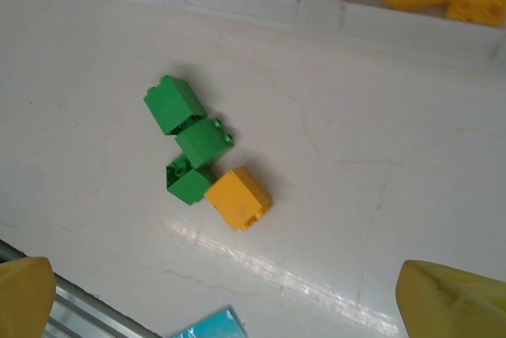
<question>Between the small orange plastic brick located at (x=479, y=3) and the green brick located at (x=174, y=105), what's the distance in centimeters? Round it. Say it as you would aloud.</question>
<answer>Twenty-two centimetres</answer>
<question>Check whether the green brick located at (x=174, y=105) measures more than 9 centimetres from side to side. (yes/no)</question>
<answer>No</answer>
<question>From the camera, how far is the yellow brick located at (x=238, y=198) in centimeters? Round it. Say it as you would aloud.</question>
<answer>Twenty-seven centimetres</answer>
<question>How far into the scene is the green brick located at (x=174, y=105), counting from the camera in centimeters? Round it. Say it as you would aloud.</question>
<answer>Twenty-nine centimetres</answer>
